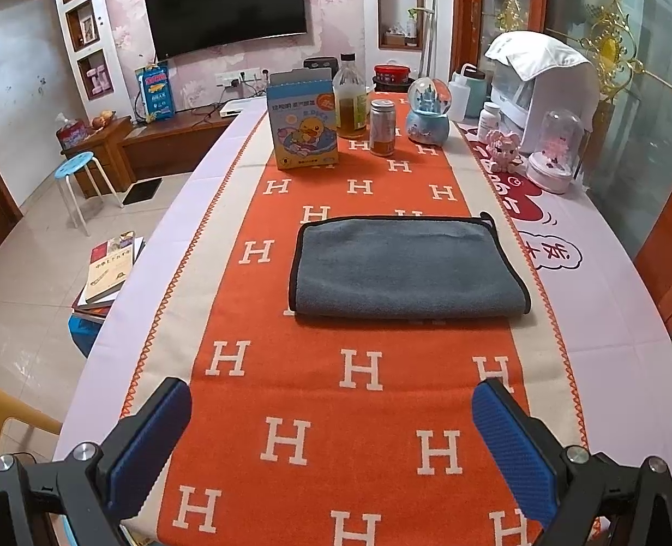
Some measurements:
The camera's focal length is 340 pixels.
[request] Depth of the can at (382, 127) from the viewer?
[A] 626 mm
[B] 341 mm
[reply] [A]
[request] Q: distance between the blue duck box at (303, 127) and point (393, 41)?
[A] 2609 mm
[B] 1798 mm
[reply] [B]
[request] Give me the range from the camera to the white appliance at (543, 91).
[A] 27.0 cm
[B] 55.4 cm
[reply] [B]
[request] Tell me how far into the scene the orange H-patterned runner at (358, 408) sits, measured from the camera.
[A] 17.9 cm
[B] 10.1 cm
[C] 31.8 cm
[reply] [C]
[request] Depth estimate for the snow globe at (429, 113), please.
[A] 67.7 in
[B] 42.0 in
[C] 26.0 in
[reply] [C]
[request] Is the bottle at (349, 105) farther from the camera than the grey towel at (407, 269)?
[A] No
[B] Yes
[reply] [B]
